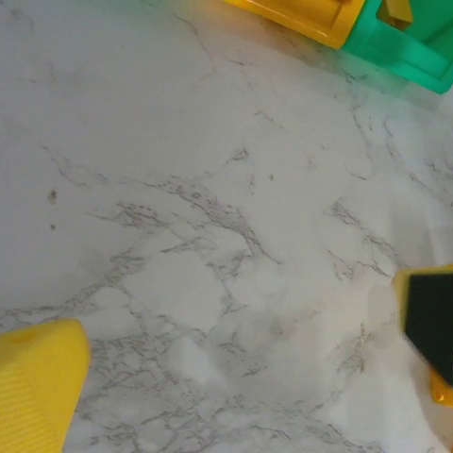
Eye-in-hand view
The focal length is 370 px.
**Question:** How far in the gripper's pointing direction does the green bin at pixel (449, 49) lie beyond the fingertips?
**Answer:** approx. 293 millimeters

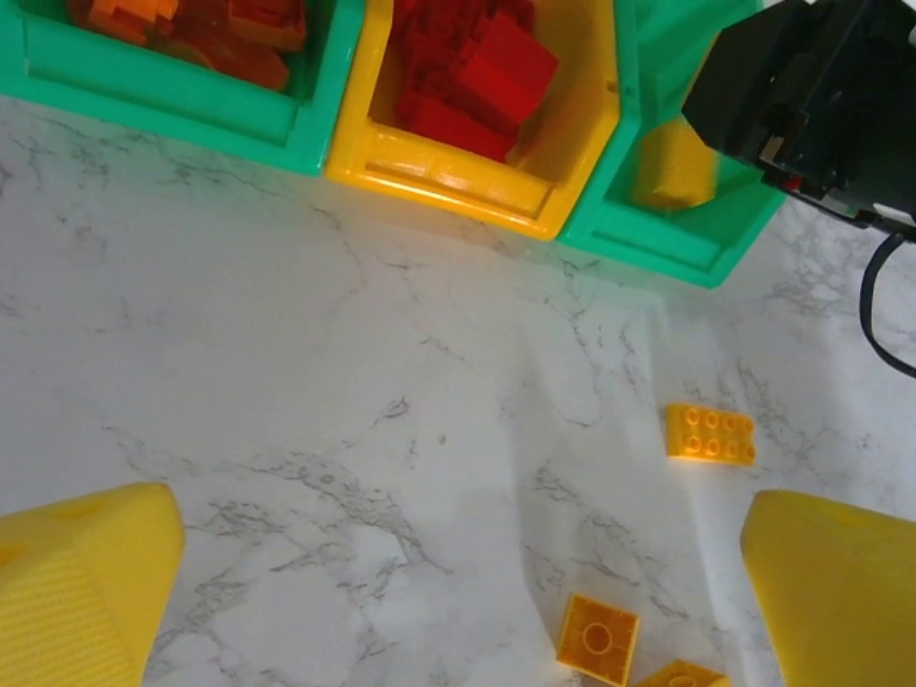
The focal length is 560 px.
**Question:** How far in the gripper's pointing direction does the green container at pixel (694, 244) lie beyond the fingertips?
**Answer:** approx. 235 millimeters

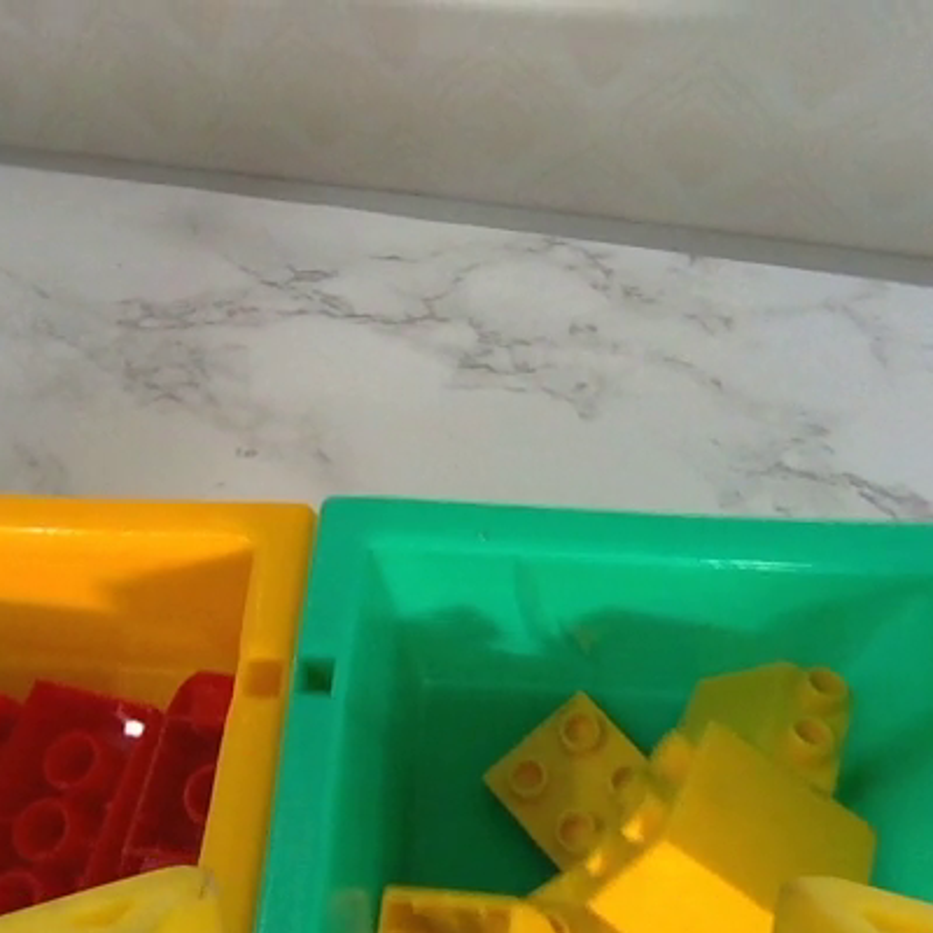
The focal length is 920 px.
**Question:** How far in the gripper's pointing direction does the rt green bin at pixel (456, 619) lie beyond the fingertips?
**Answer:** approx. 100 millimeters

